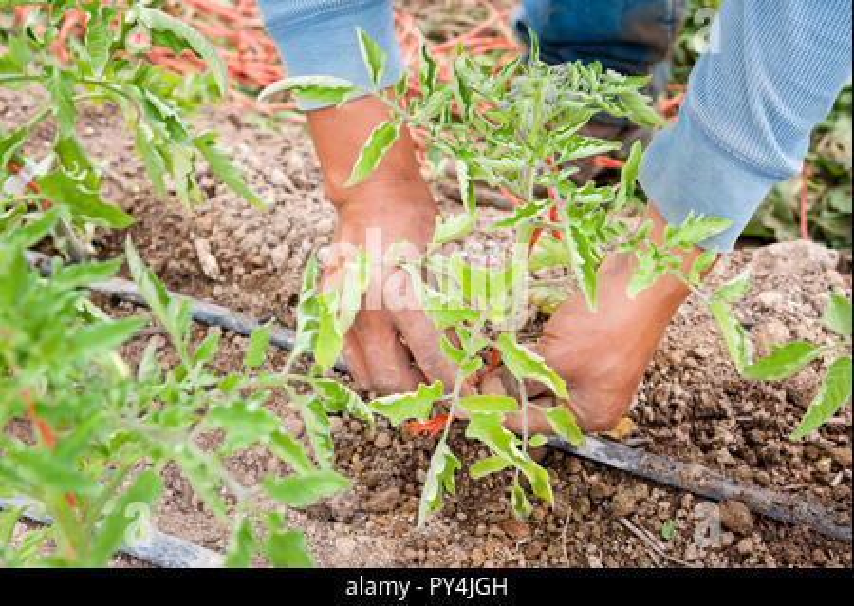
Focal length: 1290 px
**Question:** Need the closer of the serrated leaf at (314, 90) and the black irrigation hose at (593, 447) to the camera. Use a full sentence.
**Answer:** In this photo, of the serrated leaf at (314, 90) and the black irrigation hose at (593, 447), the one closer to the camera is the serrated leaf.

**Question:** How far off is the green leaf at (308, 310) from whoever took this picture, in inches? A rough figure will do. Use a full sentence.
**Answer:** The green leaf at (308, 310) is at a depth of 33 inches.

